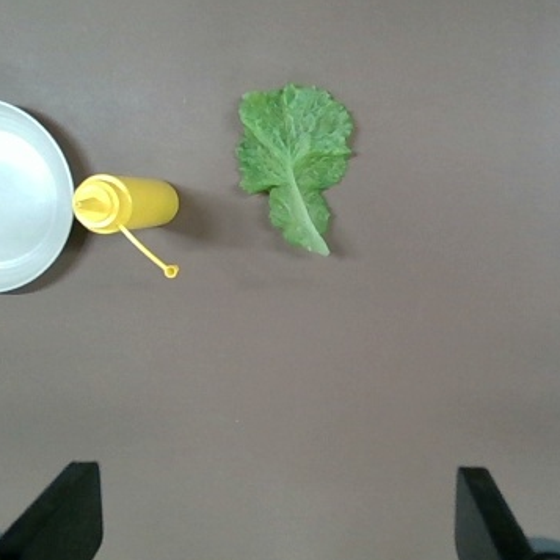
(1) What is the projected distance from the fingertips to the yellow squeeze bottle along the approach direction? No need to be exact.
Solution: 0.34 m
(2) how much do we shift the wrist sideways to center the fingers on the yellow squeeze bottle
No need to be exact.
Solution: left 0.14 m
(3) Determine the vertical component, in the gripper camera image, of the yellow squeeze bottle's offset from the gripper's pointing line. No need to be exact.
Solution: up 0.07 m
